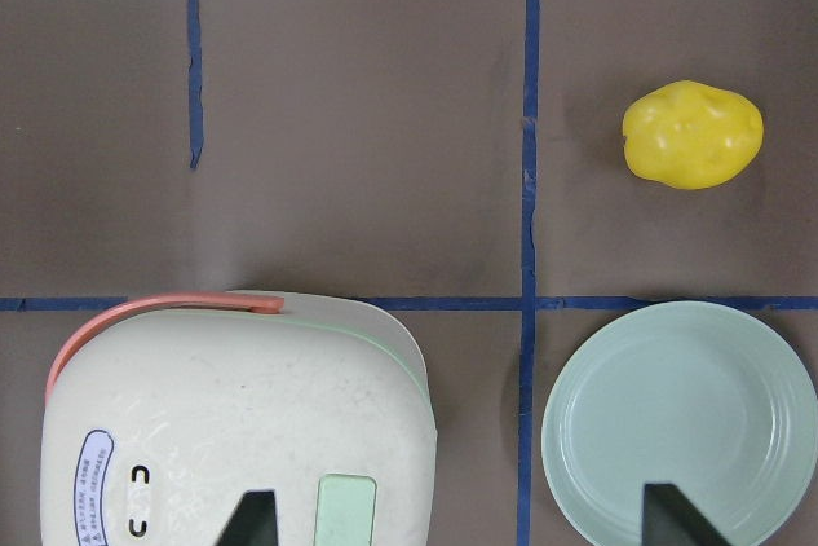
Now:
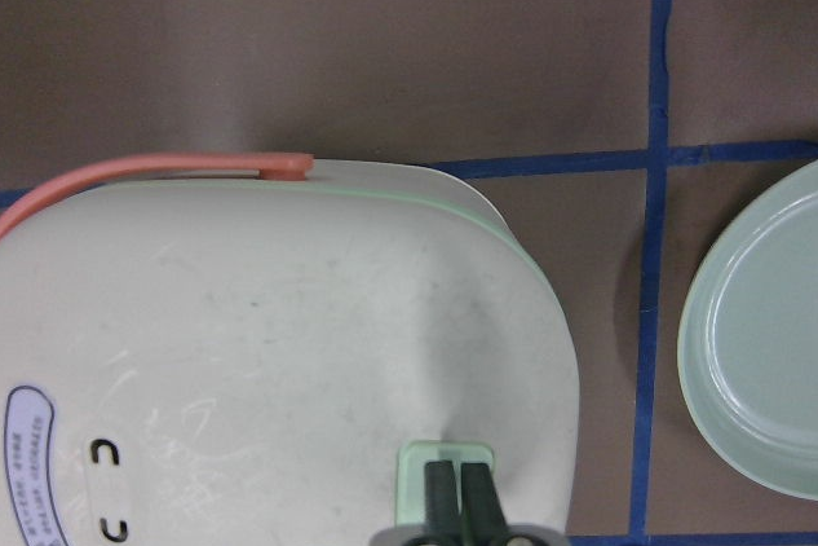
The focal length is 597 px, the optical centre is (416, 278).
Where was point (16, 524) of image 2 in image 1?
[73, 522]
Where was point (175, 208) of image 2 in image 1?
[201, 329]
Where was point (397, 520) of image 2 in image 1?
[316, 524]
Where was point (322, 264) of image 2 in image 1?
[284, 365]
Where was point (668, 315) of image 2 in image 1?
[539, 417]
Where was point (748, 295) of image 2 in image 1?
[594, 405]
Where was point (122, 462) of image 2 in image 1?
[150, 481]
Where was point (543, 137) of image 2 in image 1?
[449, 285]
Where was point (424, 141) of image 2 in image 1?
[366, 282]
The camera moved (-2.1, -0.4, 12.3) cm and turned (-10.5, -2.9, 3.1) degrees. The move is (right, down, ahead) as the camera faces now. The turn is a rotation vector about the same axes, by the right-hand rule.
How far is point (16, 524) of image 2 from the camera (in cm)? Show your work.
Same point in image 1: (73, 522)
Lens distortion: small
Corrected for the turn = (73, 522) rotated by (10.5, 2.9, -3.1) degrees = (139, 413)
Shift in x = 139 − 16 = 123 px
Pixels from centre = 139 − 416 = -277 px
Depth = (focal length × move right − pixels from centre × move ahead) / shift = (597 × (-2.1) − (-277) × 12.3) / 123 = (-1253.7 − (-3407.1)) / 123 = 2153.4 / 123 = 17.5 cm
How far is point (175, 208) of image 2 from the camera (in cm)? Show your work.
Same point in image 1: (201, 329)
Lens distortion: small
Corrected for the turn = (201, 329) rotated by (10.5, 2.9, -3.1) degrees = (235, 230)
Shift in x = 235 − 175 = 60 px
Pixels from centre = 235 − 416 = -181 px
Depth = (focal length × move right − pixels from centre × move ahead) / shift = (597 × (-2.1) − (-181) × 12.3) / 60 = (-1253.7 − (-2226.3)) / 60 = 972.6 / 60 = 16.2 cm
